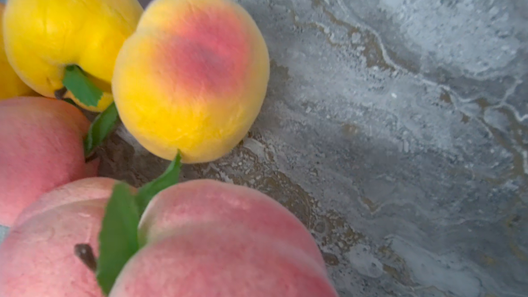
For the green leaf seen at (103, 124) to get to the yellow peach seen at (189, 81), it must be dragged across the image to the right.
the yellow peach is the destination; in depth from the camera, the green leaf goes closer
